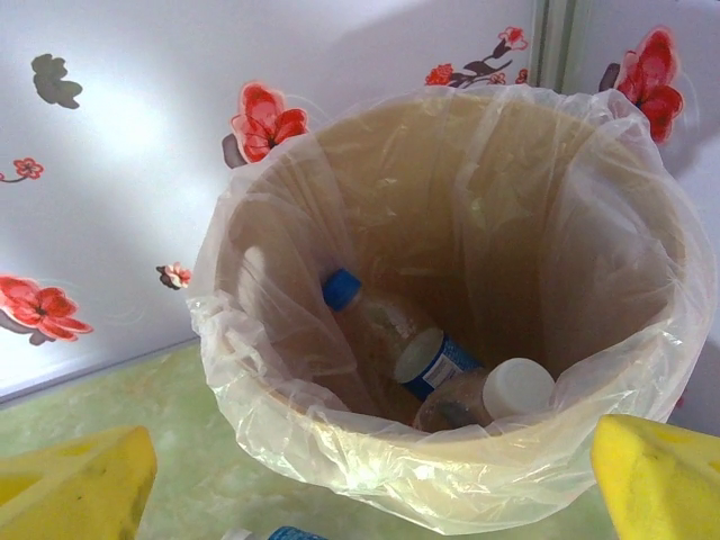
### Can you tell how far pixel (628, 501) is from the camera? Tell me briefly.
From where the picture was taken, pixel (628, 501) is about 3.2 inches away.

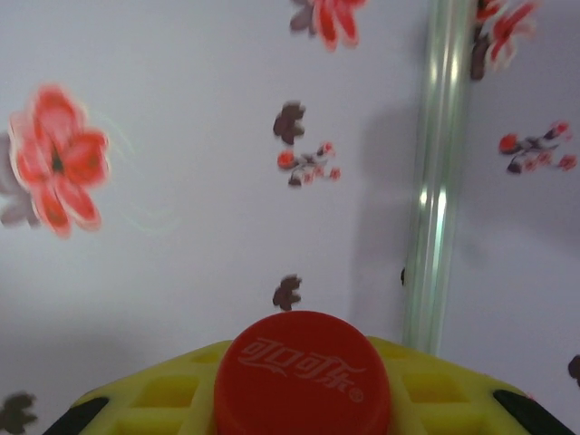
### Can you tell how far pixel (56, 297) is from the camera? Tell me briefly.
From where the picture was taken, pixel (56, 297) is about 12.1 inches away.

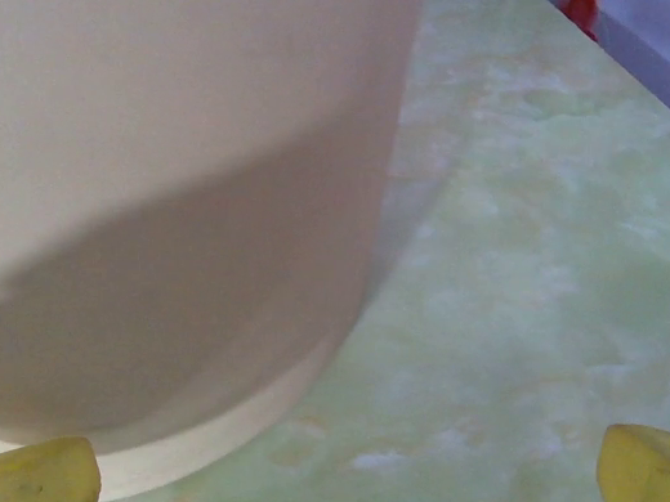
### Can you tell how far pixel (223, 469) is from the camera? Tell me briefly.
From where the picture was taken, pixel (223, 469) is about 5.7 inches away.

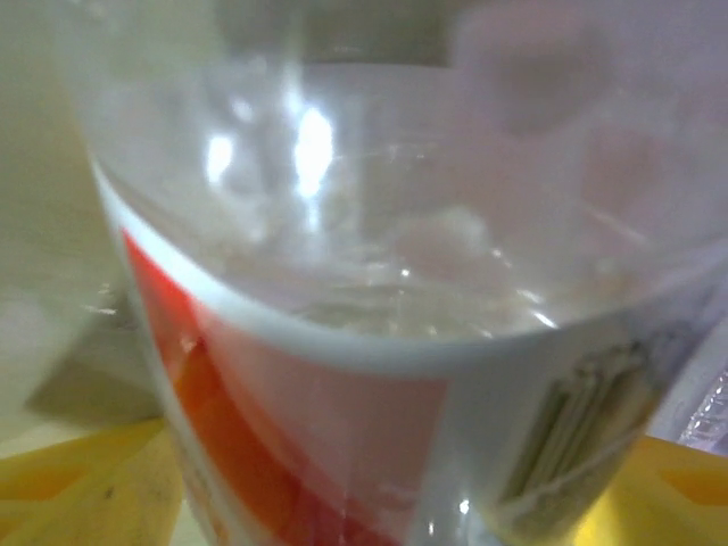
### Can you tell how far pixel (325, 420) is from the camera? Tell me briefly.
From where the picture was taken, pixel (325, 420) is about 2.7 inches away.

